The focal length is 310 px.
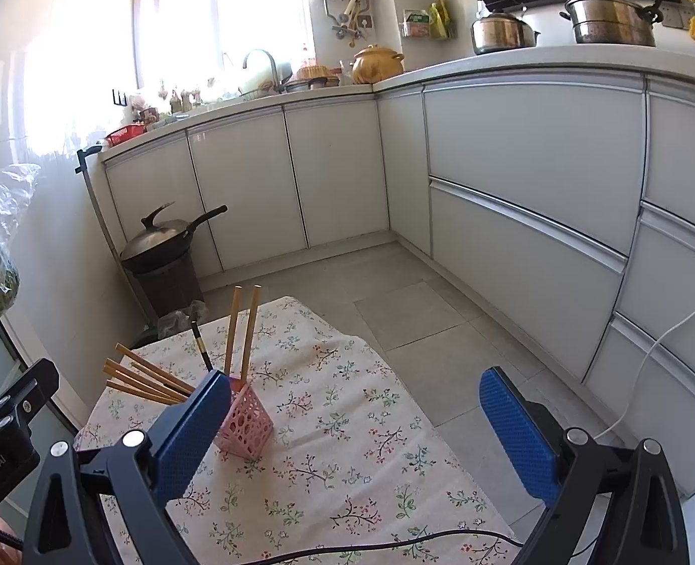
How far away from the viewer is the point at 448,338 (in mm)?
883

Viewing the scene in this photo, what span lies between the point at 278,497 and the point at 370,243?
4.209 ft

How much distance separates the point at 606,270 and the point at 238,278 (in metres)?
1.361

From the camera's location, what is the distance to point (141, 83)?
1246 millimetres

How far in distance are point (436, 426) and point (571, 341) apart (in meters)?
0.369

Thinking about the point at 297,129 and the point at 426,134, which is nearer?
the point at 426,134

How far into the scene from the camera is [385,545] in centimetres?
23.8

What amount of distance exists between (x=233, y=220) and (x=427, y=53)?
133.0 centimetres

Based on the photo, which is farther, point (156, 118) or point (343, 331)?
point (156, 118)

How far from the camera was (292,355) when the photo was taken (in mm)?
517

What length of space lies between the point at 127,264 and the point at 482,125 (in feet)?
3.835

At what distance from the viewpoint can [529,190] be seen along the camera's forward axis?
58.1 centimetres

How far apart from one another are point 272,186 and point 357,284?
0.537 meters

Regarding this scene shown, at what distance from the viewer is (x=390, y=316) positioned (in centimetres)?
103.2

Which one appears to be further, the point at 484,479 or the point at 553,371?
the point at 553,371

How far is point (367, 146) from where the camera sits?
1.254 meters

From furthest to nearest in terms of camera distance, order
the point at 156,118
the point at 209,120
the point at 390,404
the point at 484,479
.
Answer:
the point at 156,118
the point at 209,120
the point at 484,479
the point at 390,404

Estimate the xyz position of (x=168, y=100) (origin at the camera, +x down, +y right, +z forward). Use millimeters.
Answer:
(-1040, -1031, 1321)

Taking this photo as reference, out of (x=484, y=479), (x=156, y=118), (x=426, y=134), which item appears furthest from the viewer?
(x=156, y=118)

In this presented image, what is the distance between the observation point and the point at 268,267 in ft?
4.557

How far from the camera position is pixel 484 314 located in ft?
3.116

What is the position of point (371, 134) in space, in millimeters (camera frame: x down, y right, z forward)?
(-641, 101, 1233)

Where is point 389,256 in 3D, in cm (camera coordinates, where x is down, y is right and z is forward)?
(-11.8, 19.1, 141.0)
